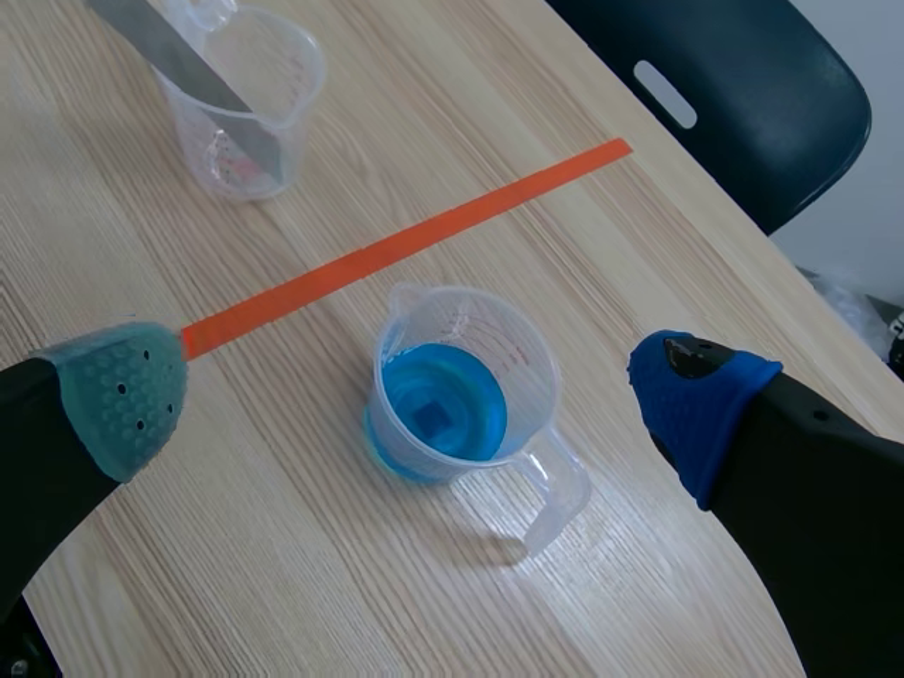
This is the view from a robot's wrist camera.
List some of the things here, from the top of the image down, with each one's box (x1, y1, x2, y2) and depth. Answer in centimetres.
1. clear plastic measuring cup: [157, 0, 326, 201], 35.6 cm
2. dark blue chair: [547, 0, 872, 234], 59.8 cm
3. grey metal spatula: [86, 0, 282, 182], 27.4 cm
4. orange tape strip: [182, 138, 631, 360], 32.3 cm
5. clear plastic bag: [811, 277, 894, 362], 161.2 cm
6. clear plastic measuring cup: [366, 284, 590, 555], 32.9 cm
7. blue liquid: [371, 343, 507, 480], 32.8 cm

